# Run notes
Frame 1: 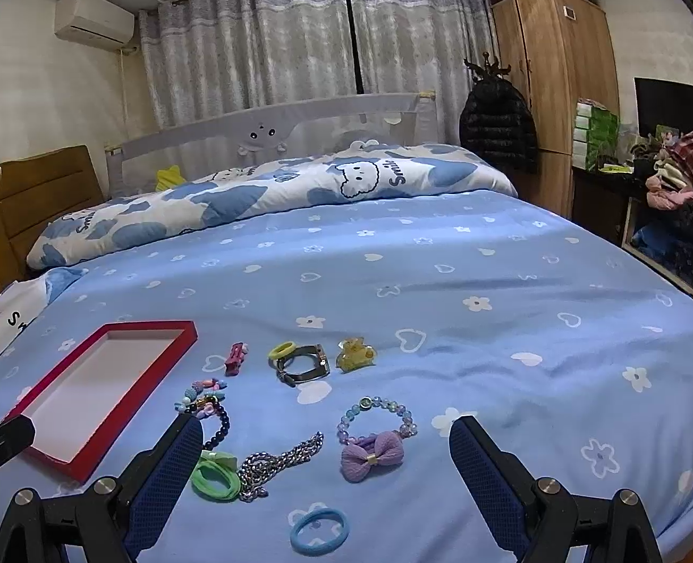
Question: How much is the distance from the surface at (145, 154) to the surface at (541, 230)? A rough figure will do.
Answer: Approximately 6 feet.

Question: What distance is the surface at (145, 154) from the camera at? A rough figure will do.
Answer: It's 5 feet away.

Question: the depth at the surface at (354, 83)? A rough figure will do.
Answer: 7 feet, roughly.

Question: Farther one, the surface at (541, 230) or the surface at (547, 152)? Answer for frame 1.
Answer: The surface at (547, 152).

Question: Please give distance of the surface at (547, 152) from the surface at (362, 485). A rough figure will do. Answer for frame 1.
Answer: It comes to 8 feet.

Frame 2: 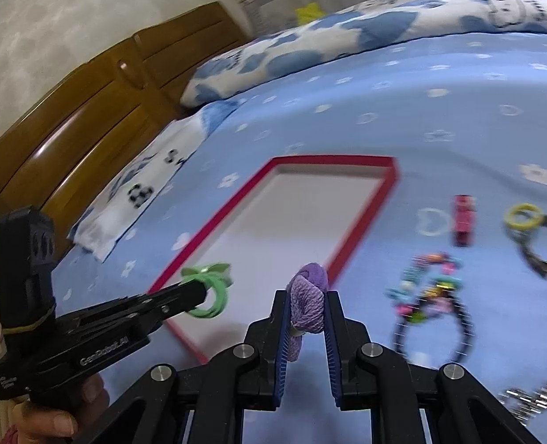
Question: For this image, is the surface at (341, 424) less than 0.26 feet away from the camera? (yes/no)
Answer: no

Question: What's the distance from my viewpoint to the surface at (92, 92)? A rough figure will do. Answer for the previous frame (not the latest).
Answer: The surface at (92, 92) sits about 5 feet away.

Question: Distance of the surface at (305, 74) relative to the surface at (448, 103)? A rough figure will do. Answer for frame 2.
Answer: Estimated: 2 feet.

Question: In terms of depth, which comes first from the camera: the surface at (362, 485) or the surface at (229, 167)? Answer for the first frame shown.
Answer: Pretty sure it's the surface at (362, 485).

